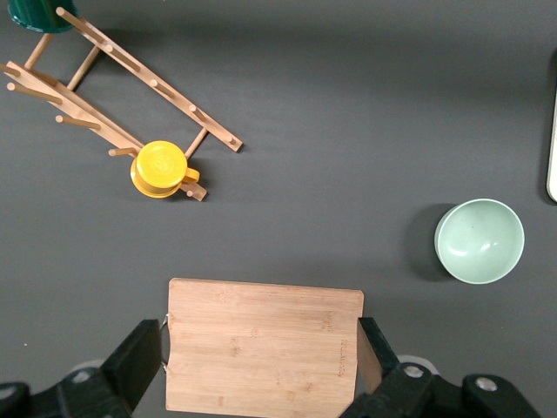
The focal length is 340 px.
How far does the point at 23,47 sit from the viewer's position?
21.55 inches

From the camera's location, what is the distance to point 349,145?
1.835 ft

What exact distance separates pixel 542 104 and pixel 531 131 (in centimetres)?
4.6

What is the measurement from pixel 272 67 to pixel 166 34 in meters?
0.181

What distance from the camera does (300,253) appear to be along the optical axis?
57.6 centimetres

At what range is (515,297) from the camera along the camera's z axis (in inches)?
22.84

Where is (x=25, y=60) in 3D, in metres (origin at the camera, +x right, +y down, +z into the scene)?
(-0.419, -0.249, 0.549)

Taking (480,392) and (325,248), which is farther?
(325,248)

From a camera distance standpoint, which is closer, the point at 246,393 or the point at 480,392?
the point at 480,392

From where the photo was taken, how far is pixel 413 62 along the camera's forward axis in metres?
0.546

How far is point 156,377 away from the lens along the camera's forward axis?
0.597m

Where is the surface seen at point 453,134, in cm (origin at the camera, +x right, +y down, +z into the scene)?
(28.7, -13.0, 55.6)

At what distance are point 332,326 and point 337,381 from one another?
0.337ft

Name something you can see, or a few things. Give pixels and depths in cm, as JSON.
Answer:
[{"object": "wooden cutting board", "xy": [261, 349], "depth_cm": 58.1}]

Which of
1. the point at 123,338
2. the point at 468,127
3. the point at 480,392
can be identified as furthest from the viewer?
the point at 123,338

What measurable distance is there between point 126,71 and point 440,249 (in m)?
0.589

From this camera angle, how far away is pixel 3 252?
579 mm

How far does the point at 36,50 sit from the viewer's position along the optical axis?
1.660ft
